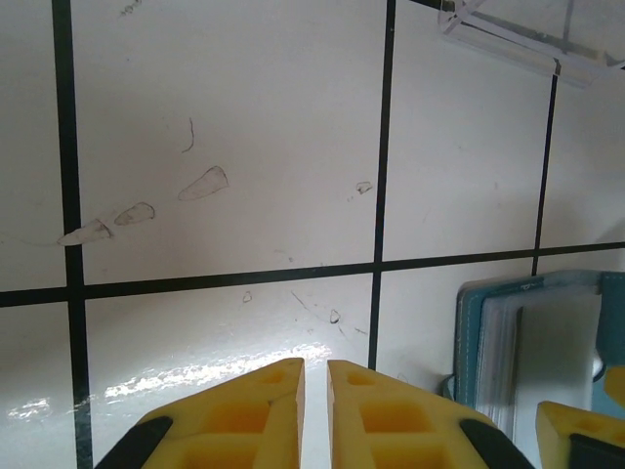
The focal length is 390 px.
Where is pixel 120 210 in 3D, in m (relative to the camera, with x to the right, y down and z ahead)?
(-0.052, -0.007, 0.105)

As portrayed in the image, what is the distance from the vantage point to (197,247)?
0.12m

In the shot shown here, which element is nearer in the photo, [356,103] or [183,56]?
[183,56]

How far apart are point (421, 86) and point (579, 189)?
12.1 centimetres

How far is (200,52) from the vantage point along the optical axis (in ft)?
0.36

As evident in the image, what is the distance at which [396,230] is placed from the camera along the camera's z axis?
150 millimetres

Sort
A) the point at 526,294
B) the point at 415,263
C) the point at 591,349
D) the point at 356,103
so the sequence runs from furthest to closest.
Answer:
the point at 591,349 → the point at 526,294 → the point at 415,263 → the point at 356,103

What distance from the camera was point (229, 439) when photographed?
2.28 inches

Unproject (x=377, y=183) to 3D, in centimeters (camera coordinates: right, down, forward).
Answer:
(2.5, -2.0, 14.3)

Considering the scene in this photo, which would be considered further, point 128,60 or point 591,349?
point 591,349

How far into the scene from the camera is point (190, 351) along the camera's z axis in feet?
0.39

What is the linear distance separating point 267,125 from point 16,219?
0.07 metres

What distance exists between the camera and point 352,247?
0.465ft

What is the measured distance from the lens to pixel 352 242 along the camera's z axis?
0.464 feet

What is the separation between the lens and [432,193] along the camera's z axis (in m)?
0.16

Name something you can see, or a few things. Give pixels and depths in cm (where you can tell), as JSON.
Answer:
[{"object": "clear tray", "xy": [518, 39]}, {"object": "desk", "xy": [225, 98], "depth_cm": 11.4}]

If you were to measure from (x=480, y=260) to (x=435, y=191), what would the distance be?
4.4 centimetres
